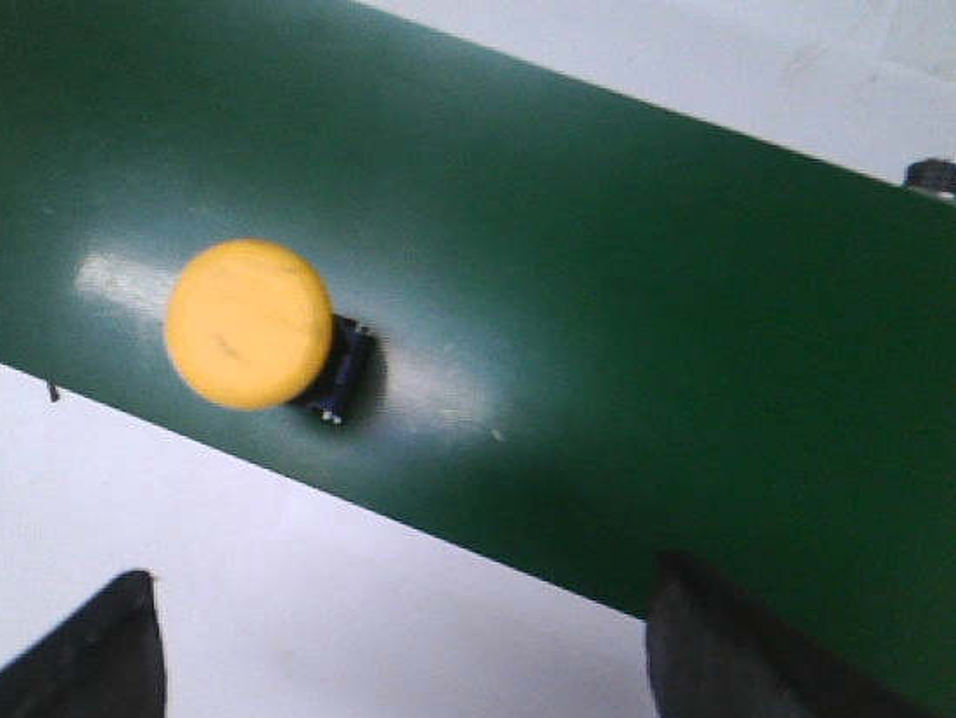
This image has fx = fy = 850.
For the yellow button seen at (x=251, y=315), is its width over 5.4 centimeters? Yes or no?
no

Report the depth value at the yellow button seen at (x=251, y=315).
The depth is 187 millimeters.

